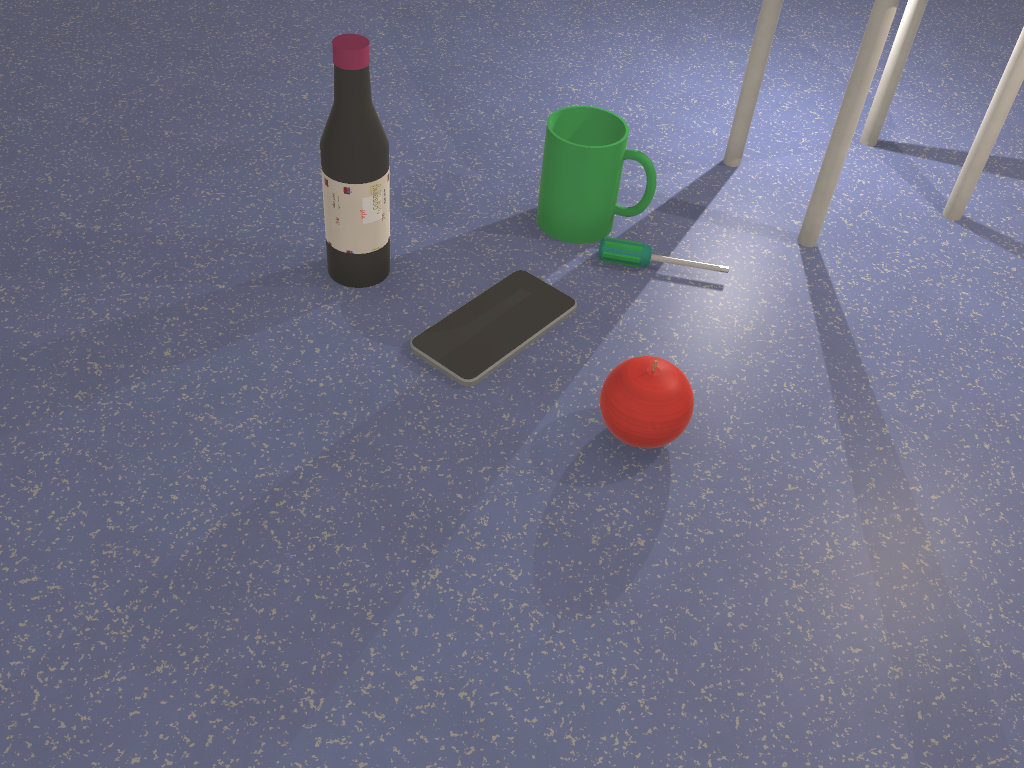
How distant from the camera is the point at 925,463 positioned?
33.79 inches

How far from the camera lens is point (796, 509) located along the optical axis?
0.811 meters

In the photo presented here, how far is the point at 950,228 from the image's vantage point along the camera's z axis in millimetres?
1121

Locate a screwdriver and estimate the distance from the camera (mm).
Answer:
(643, 255), 1010 mm

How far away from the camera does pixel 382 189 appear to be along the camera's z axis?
91.1 centimetres

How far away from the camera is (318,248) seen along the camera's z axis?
1010 millimetres

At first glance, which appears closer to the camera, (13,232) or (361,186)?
(361,186)

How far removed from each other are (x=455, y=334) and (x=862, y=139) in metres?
0.625

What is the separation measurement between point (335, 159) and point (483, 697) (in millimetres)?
467

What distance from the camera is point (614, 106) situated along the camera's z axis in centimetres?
126.3

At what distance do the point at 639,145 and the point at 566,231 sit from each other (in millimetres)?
223

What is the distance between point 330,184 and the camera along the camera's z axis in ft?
2.951

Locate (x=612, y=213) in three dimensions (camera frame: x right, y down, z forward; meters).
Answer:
(0.103, -0.174, 1.047)

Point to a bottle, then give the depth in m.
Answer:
[355,172], 0.883 m

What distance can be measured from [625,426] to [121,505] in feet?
1.275

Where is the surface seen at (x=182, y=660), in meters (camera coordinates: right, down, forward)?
(-0.218, 0.183, 0.676)

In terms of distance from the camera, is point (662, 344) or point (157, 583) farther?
point (662, 344)

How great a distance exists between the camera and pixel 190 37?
1.311 m

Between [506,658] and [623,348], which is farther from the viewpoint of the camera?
[623,348]
